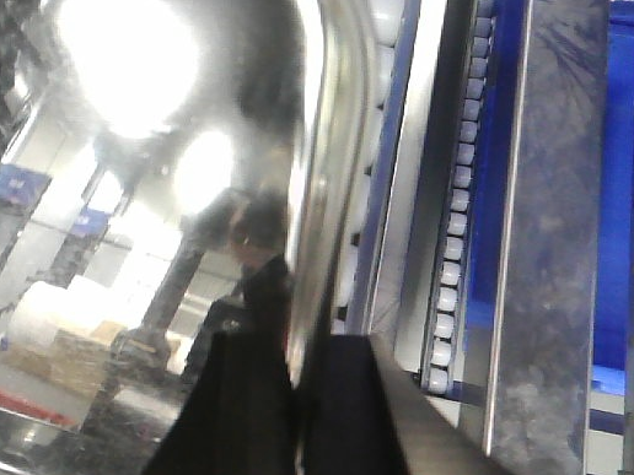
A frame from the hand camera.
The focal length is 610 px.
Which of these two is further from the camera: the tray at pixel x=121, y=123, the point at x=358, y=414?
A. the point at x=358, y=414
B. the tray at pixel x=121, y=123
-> B. the tray at pixel x=121, y=123
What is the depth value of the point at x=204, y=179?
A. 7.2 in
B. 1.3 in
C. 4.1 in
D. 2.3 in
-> A. 7.2 in
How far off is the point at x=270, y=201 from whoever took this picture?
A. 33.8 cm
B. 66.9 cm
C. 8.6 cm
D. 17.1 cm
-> D. 17.1 cm
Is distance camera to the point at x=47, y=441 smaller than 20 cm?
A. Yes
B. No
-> B. No
